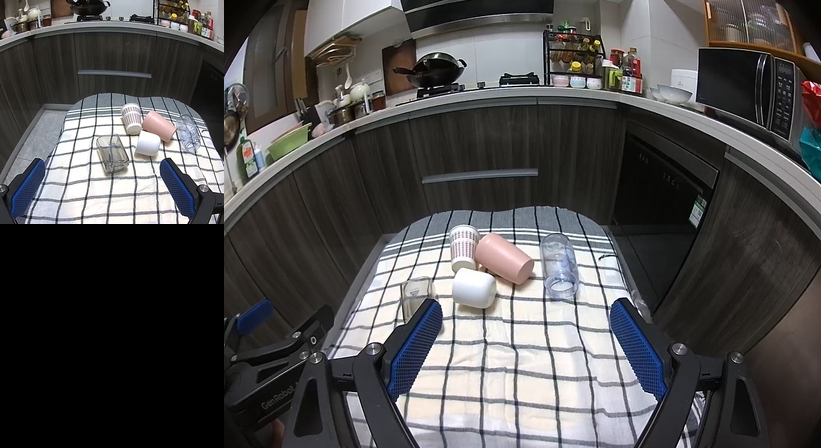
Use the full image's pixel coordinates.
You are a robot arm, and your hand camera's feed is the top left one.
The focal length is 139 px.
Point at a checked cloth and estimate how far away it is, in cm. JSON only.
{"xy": [104, 204], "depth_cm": 28.5}
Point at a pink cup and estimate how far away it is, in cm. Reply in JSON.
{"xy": [158, 125], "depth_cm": 41.6}
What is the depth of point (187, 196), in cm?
6.2
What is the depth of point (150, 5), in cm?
102.5
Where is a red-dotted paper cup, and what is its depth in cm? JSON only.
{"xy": [132, 118], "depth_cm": 44.6}
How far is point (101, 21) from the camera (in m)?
0.78
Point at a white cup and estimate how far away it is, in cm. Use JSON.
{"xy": [147, 143], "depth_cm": 36.1}
